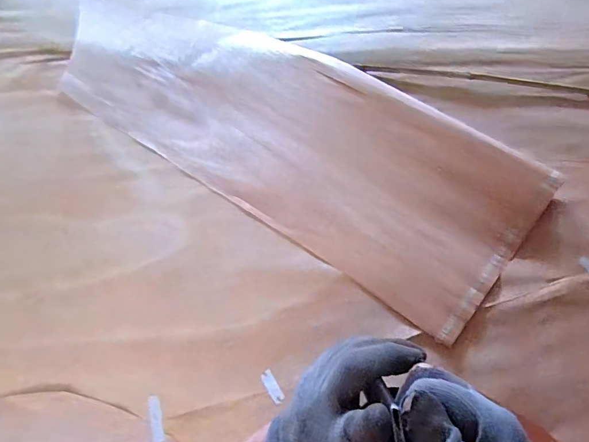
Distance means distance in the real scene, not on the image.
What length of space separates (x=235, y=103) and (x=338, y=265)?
371 millimetres

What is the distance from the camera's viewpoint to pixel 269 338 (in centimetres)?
52.8

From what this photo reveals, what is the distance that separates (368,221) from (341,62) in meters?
0.33

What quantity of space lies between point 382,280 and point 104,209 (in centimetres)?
44.3

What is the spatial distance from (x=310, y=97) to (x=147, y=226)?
332 millimetres

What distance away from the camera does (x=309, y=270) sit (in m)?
0.56

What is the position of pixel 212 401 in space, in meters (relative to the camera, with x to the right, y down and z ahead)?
(-0.093, 0.215, 0.503)

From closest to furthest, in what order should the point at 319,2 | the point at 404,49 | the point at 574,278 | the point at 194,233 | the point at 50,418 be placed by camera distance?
the point at 574,278, the point at 50,418, the point at 194,233, the point at 404,49, the point at 319,2

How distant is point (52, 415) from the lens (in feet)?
1.75

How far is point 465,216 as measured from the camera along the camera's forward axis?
1.792ft

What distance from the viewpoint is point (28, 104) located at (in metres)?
0.85

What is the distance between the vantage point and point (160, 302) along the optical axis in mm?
596

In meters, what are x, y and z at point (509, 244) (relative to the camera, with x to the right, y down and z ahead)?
(0.296, 0.032, 0.514)

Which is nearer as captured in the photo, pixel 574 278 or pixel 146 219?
pixel 574 278

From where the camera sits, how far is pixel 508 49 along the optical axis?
2.319ft

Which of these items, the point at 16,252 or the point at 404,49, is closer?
the point at 16,252

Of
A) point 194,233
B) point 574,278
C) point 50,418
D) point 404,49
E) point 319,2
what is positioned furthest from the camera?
point 319,2

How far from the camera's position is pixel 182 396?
1.697 ft

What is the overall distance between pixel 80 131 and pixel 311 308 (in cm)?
53.0

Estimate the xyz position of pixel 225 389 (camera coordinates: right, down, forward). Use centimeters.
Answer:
(-7.9, 20.3, 50.7)

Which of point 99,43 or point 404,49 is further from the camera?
point 99,43

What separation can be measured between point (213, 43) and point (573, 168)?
27.24 inches

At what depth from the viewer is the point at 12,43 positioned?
0.99m
